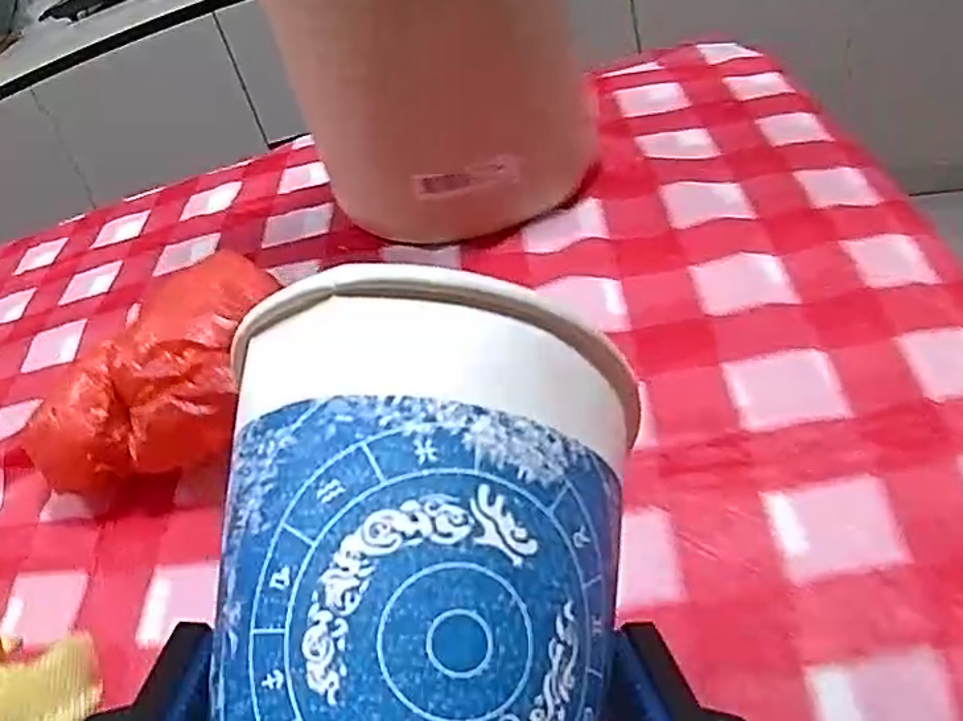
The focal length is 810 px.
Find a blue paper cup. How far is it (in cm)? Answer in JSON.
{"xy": [435, 433], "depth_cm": 10.4}
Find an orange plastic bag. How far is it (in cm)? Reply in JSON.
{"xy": [140, 404], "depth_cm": 26.1}
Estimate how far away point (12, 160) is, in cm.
157.3
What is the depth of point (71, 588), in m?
0.260
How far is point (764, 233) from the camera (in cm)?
29.1
